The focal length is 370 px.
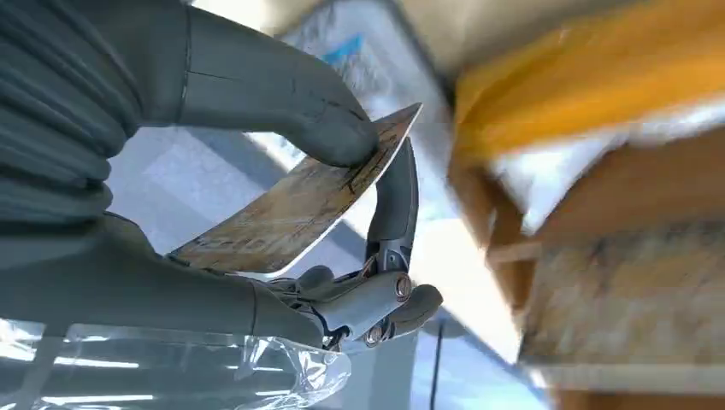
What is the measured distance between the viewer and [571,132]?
10.6 centimetres

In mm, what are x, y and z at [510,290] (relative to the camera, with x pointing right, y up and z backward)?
(53, -30, -132)

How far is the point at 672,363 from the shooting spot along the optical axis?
0.199ft

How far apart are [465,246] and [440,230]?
2.5 centimetres

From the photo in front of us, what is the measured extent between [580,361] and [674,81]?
0.233ft

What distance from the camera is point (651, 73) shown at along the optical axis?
0.089 m

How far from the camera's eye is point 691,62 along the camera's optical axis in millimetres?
84

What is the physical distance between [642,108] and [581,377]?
71 mm

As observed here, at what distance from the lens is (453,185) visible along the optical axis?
11.9 cm

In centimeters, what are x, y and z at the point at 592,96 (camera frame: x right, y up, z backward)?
(6.2, 3.0, -9.8)

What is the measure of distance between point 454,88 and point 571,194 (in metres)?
0.066

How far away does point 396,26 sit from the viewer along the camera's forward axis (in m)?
0.138

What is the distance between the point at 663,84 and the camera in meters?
0.089

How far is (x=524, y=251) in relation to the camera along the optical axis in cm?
12.0

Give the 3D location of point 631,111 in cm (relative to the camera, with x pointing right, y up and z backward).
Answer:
(7.1, 2.5, -9.6)

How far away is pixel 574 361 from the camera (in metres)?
0.070
